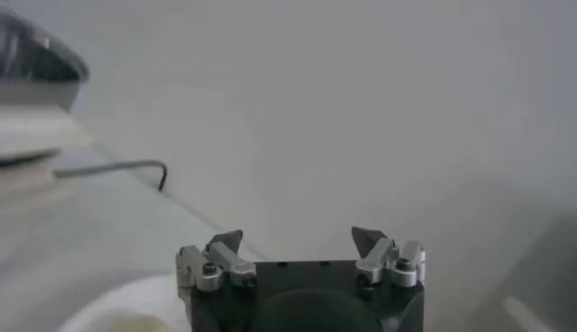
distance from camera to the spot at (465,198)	51.7 centimeters.
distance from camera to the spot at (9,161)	23.8 centimeters.
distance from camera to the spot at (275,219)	59.0 centimeters.
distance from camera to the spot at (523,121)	47.8 centimeters.
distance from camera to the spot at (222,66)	55.4 centimeters.
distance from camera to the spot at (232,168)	58.9 centimeters.
